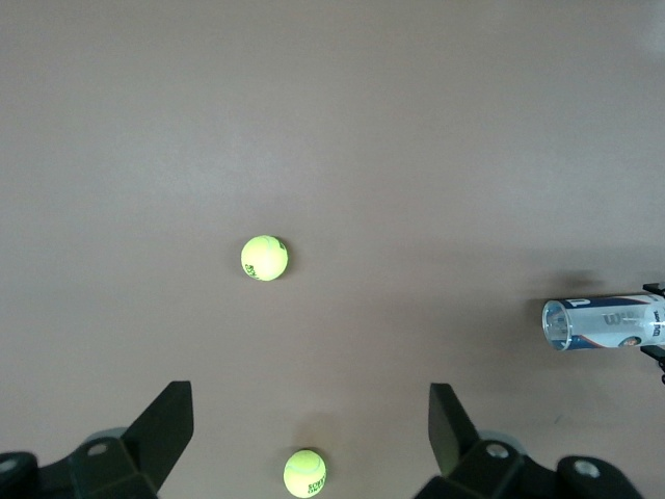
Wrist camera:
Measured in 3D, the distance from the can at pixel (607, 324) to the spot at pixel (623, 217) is 0.17 m.
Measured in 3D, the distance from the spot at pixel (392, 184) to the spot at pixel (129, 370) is 0.53 m.
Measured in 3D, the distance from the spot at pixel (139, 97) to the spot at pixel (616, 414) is 0.91 m.
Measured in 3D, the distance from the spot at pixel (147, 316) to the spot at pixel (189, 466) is 0.27 m.
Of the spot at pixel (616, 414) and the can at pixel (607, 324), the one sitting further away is the spot at pixel (616, 414).
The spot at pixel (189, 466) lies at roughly 0.69 m from the camera.
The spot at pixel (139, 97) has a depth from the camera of 0.61 m.
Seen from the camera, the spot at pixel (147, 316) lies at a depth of 0.65 m.
